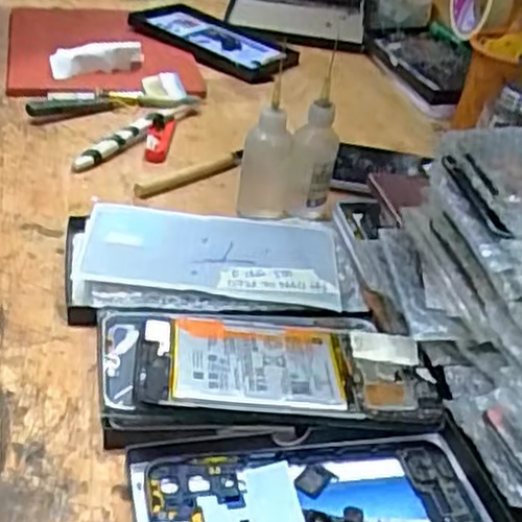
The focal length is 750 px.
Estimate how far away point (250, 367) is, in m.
0.414
